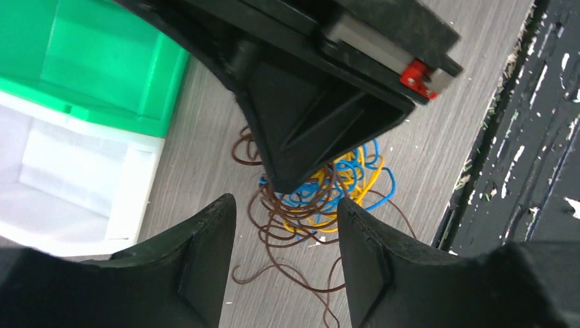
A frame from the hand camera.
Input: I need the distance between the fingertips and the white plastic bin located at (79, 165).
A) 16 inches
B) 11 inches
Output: B
